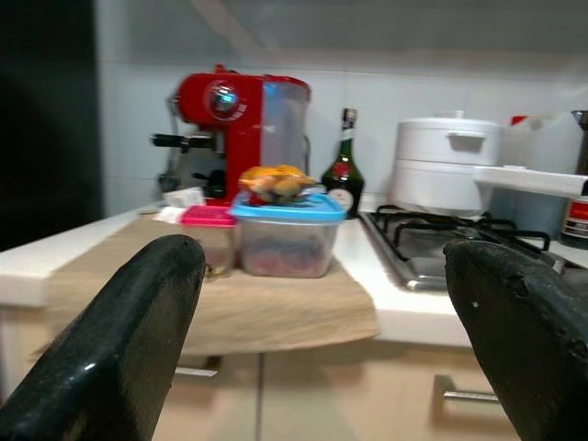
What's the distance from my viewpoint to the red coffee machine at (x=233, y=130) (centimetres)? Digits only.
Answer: 68.1
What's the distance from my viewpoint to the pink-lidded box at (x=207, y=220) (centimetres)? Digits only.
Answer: 39.0
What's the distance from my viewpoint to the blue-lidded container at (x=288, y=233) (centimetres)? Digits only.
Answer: 39.4
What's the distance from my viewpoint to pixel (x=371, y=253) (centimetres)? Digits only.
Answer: 55.2
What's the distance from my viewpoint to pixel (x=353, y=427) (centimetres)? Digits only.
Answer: 40.0
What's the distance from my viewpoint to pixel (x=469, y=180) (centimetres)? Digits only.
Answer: 64.1
